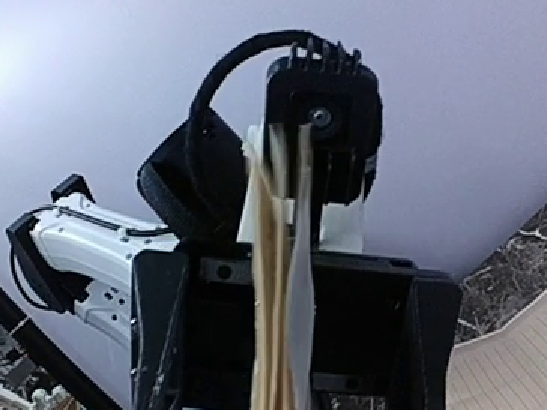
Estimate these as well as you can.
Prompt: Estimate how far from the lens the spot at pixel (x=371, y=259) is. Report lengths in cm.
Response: 20.3cm

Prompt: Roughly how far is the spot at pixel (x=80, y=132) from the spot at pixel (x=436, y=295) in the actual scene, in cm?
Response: 59.9cm

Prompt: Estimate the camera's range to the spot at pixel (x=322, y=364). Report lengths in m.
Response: 0.202m

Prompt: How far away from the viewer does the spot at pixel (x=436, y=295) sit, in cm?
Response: 17.5cm

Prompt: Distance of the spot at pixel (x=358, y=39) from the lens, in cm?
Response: 66.2cm

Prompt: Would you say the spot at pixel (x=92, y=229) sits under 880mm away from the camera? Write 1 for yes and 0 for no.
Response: 1

